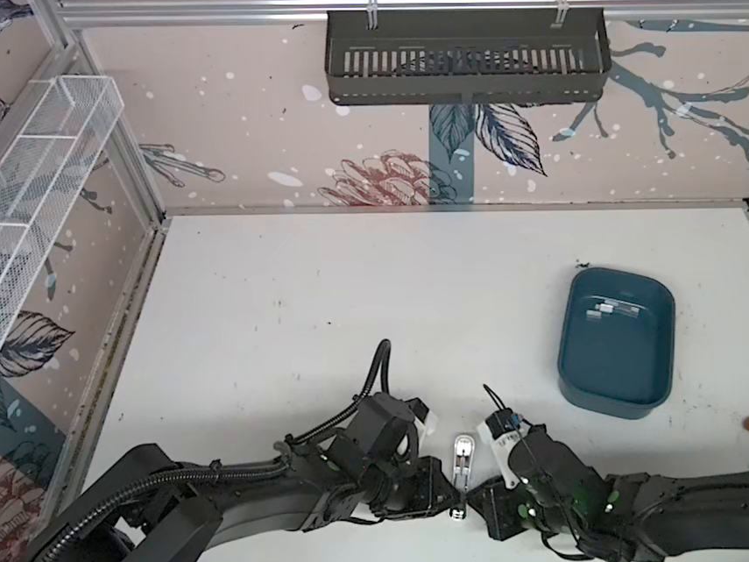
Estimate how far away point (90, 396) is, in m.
1.041
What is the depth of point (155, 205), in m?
1.253
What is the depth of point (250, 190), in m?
1.254
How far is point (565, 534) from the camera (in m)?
0.721
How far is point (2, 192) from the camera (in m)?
0.795
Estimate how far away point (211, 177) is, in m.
1.229
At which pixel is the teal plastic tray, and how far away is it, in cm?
(617, 328), 106.0 cm
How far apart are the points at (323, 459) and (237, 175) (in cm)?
70.8
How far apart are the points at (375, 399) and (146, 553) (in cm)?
32.0
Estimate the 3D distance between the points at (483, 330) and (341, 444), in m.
0.405
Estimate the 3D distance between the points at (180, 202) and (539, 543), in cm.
90.7
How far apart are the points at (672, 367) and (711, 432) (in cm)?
11.6
